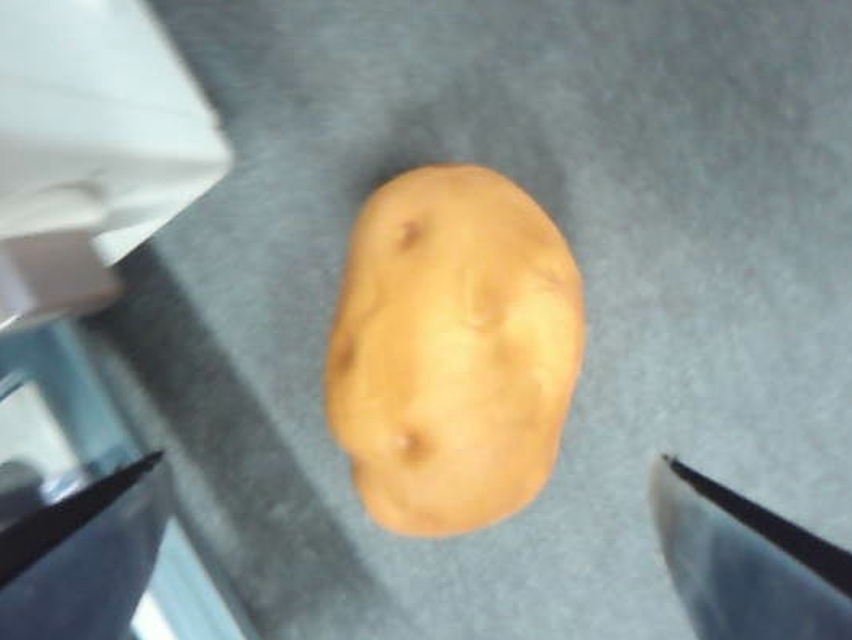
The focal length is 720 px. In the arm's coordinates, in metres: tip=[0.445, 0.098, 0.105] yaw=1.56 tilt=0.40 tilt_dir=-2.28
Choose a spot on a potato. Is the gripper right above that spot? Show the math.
Potato: pixel (454, 348)
Spot straight below the gripper: (466, 428)
Gap right in the image: about -0.003 m
Gap up in the image: about 0.019 m
Image right, in the arm's axes = (cos(yaw), sin(yaw)) = (cos(1.56), sin(1.56)) = (0.011, 1.000)
Image up, in the arm's axes = (-sin(yaw), cos(yaw)) = (-1.000, 0.011)
Move = gap right * image right + gap up * image up = -0.003 * (0.011, 1.000) + 0.019 * (-1.000, 0.011) = (-0.019, -0.003) m
New position = tip + move = (0.445, 0.098) + (-0.019, -0.003) = (0.426, 0.095) m
Length of the move = sqrt((-0.019)^2 + (-0.003)^2) = 0.019 m
Lined up (within 0.02 m)? 0.019 < 0.02, so yes
